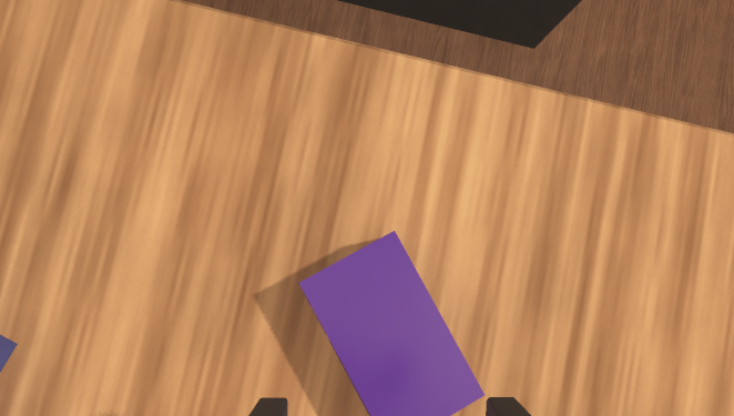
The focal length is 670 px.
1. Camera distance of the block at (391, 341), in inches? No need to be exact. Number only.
9
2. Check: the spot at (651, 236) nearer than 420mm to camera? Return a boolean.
true
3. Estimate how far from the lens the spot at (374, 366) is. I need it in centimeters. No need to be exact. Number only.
23
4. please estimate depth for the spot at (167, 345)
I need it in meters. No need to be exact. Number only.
0.25
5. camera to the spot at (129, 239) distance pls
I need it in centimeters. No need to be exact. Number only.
25
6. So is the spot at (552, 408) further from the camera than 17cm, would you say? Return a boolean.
true
